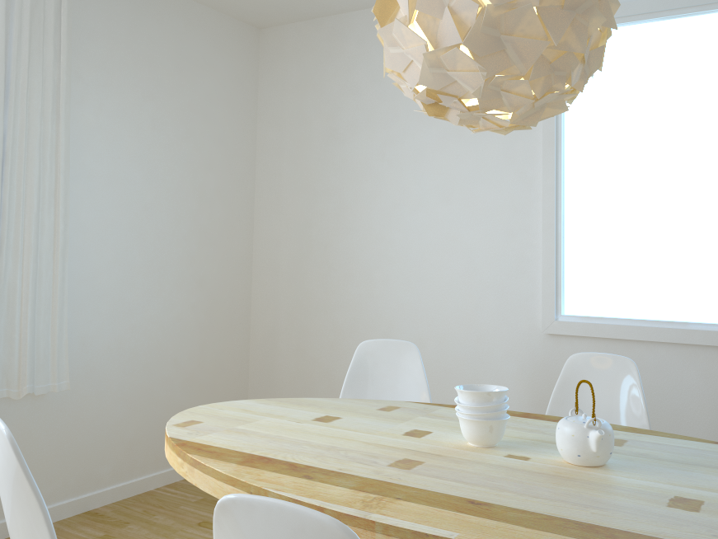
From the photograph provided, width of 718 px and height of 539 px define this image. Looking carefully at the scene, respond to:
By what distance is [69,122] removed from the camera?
339 cm

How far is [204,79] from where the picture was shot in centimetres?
419

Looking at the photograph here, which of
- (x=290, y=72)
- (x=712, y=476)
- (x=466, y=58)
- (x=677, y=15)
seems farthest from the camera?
(x=290, y=72)

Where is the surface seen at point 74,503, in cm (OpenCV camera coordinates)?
(-135, 110, 358)

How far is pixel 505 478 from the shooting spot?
1.78 m

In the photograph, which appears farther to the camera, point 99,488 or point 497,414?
point 99,488

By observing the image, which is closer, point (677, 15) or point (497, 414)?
point (497, 414)

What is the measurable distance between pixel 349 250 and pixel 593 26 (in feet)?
8.64

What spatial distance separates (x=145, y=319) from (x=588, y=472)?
2.68 metres

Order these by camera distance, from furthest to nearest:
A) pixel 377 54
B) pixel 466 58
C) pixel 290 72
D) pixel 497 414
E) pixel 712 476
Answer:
1. pixel 290 72
2. pixel 377 54
3. pixel 497 414
4. pixel 712 476
5. pixel 466 58

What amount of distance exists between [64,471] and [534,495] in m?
2.62

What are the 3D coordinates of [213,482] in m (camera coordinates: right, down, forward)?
(-0.35, 0.51, 1.83)

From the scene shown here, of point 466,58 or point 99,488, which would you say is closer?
point 466,58

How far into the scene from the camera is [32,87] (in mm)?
3213

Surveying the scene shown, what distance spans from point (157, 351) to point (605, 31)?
2.95 m

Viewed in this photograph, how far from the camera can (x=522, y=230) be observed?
3.67 meters

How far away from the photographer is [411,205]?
4.00 metres

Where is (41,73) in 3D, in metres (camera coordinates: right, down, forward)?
(-1.43, -0.88, 3.25)

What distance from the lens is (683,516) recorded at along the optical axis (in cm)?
154

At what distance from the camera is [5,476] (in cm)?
152

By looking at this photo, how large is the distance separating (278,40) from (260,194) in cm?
98

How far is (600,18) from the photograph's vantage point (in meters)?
1.70

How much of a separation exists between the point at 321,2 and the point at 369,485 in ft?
10.2
